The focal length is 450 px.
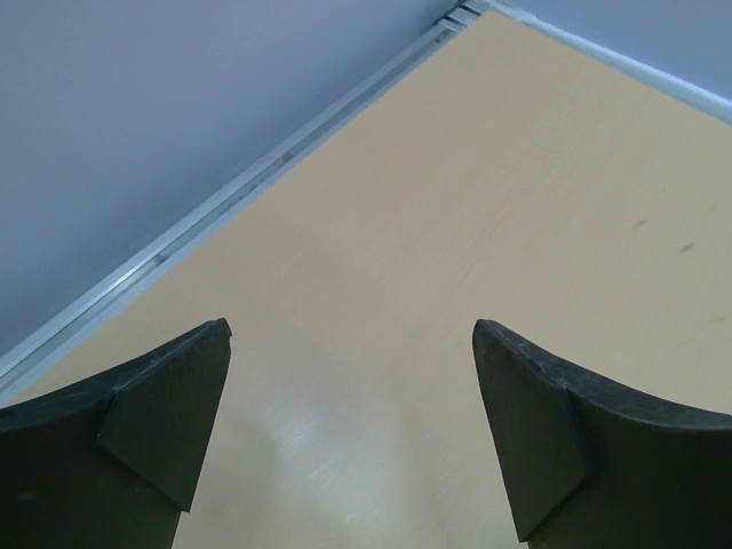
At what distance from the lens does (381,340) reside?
0.840ft

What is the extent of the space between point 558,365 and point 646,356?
0.675 feet

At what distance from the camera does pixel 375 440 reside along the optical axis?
22.7 centimetres

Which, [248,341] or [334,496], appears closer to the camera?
[334,496]

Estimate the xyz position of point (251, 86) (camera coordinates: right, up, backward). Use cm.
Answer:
(-8.4, 13.8, -31.5)

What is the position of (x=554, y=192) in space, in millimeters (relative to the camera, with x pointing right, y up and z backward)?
(135, 65, -326)

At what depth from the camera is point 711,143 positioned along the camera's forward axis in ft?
1.211

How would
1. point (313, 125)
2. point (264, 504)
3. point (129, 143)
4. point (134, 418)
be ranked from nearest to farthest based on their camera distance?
point (134, 418) < point (264, 504) < point (129, 143) < point (313, 125)

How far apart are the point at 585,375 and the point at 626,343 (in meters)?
0.205

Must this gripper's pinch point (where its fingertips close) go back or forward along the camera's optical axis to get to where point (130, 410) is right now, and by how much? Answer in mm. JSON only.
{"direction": "back", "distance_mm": 60}

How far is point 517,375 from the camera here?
11.0 cm

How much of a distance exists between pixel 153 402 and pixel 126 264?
210 millimetres

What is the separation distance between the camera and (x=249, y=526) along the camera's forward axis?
20.3 centimetres

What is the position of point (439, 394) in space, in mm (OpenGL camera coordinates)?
(38, -61, -243)

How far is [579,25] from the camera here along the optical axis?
1.420 feet

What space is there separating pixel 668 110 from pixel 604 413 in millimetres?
423

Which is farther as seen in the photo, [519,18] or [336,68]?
[519,18]

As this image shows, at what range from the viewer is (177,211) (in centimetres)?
32.2

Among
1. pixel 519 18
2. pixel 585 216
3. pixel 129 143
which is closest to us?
pixel 129 143

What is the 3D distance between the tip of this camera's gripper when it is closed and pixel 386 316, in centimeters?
11.6

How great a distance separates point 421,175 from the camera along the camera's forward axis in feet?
1.064

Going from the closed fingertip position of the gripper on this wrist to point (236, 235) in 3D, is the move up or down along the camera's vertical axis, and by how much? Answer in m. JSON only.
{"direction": "up", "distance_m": 0.046}

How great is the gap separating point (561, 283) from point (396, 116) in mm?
181

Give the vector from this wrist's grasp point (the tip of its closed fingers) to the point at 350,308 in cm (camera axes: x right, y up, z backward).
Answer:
(-0.5, 0.0, -11.5)

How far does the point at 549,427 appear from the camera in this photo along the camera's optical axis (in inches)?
3.58

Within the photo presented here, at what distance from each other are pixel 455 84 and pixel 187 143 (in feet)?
0.744
